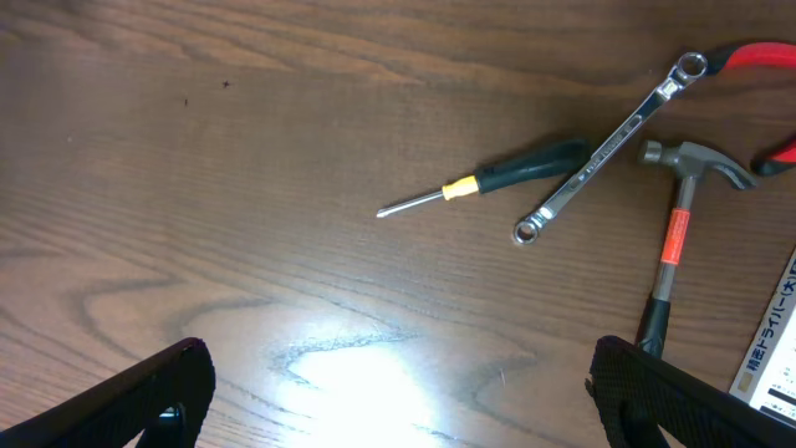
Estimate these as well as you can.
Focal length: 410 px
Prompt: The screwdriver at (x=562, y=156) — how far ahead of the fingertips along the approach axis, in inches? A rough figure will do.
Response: 7 in

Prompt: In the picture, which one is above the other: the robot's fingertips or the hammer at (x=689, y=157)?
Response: The hammer at (x=689, y=157)

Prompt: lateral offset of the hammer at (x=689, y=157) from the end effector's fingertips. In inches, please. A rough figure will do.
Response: Right 7 in

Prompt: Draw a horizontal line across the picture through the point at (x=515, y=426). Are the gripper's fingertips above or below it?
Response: Above

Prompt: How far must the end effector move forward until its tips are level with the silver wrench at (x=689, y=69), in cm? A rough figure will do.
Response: 21 cm

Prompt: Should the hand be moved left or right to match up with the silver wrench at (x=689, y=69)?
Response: Right

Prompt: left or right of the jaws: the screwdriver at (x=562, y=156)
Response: Right

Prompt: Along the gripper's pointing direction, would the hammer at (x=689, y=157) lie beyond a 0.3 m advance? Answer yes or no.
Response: No

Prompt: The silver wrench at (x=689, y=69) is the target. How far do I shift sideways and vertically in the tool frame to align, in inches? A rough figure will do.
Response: Right 8 in; up 2 in

